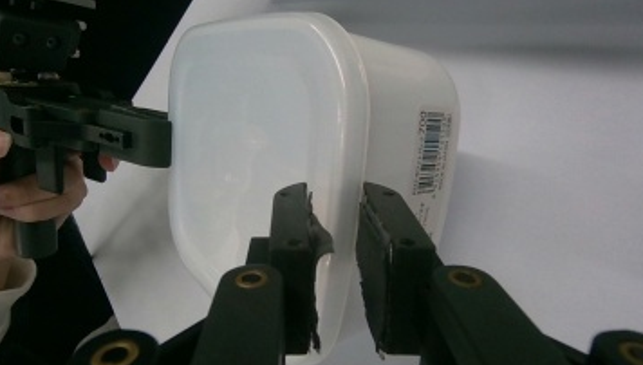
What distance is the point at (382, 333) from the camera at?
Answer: The camera is 7.8 centimetres from the point at (382, 333).
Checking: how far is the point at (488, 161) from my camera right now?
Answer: The point at (488, 161) sits about 17.3 centimetres away.
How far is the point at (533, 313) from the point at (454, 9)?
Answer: Looks like 16.2 centimetres.
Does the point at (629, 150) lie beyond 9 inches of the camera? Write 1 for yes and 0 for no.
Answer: 0
